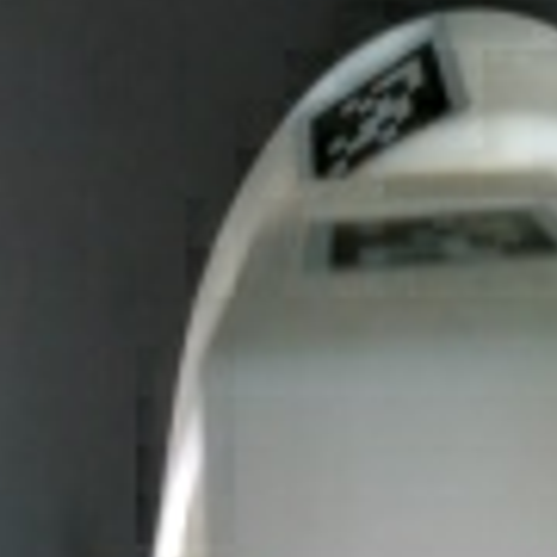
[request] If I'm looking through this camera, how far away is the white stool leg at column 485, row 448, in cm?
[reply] roughly 7.2 centimetres
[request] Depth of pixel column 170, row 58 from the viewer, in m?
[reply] roughly 0.157 metres
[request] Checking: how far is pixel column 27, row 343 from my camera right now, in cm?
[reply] roughly 16.8 centimetres
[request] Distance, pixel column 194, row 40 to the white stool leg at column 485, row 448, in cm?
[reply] roughly 9.3 centimetres
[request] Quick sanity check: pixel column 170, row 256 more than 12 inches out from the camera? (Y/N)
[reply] N
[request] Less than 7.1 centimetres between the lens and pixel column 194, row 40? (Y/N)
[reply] N
